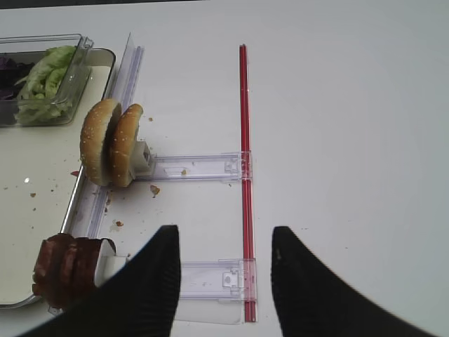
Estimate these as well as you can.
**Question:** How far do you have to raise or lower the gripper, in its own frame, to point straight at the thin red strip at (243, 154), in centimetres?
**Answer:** 7.2 cm down.

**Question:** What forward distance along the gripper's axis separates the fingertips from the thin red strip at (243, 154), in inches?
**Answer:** 10.3 in.

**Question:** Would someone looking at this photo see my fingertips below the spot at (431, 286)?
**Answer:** No.

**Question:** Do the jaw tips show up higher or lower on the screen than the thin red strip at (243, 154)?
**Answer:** Lower.

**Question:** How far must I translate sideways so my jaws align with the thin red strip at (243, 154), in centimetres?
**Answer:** 2.2 cm to the right.

